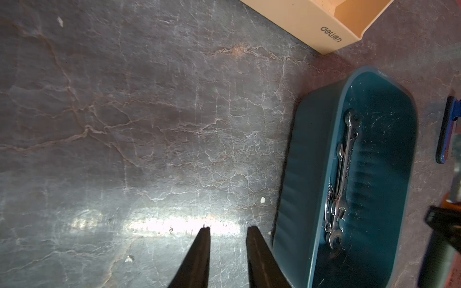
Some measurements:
To be level with the storage box seen at <329, 24>, the gripper must still advance 13.7 cm.
The estimated depth of the medium open-end wrench seen at <353, 123> from the camera is 24.1 cm.
In the plane at right angles to the fingers, the tool must move to align with the medium open-end wrench seen at <353, 123> by 18.6 cm right and 0.3 cm up.
For the fingers to line up with the storage box seen at <329, 24>, the hand should shift 10.3 cm right.
